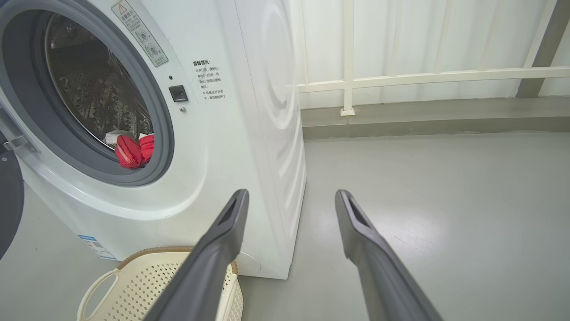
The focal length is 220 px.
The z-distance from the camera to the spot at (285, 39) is forty-eight centimetres.
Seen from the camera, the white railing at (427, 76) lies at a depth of ninety-three centimetres.
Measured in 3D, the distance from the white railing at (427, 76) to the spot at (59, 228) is one hundred sixty-two centimetres.
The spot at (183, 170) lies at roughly thirty-eight centimetres from the camera.
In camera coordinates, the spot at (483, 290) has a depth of forty-two centimetres.
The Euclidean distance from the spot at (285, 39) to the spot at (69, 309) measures eighty-six centimetres.
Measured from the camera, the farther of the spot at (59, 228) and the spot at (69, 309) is the spot at (59, 228).
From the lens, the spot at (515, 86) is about ninety-seven centimetres away.
